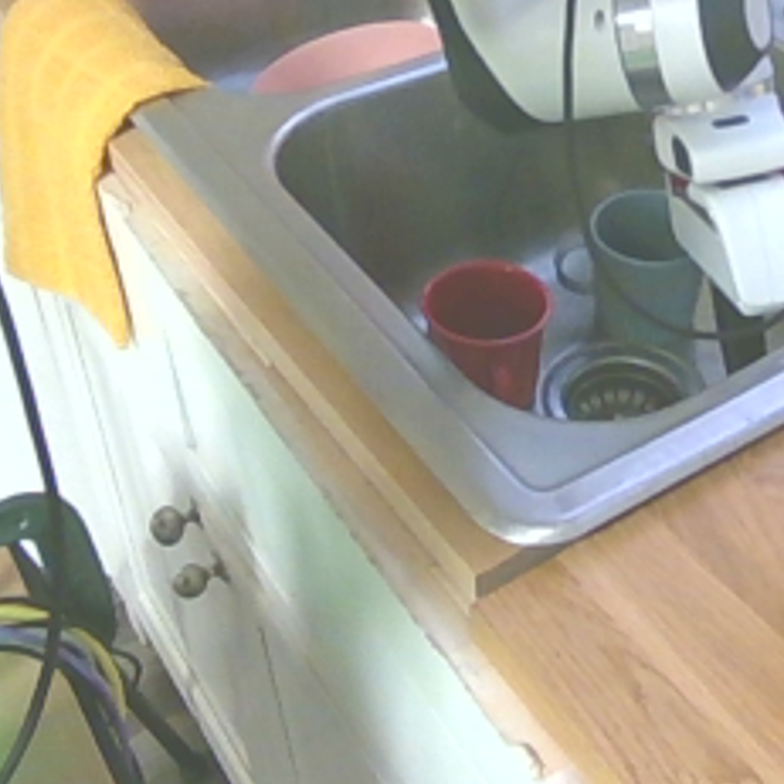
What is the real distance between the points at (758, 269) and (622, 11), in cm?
17.1
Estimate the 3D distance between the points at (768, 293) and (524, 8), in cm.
21.5
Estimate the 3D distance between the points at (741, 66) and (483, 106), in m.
0.145
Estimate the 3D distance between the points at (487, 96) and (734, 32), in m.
0.142
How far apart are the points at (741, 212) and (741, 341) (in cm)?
12.9
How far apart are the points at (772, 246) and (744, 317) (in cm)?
10.2
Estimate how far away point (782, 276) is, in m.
0.771
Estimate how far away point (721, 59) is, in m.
0.707
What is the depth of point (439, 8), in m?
0.706
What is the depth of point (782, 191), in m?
0.770
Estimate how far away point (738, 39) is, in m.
0.708
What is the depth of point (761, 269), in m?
0.769
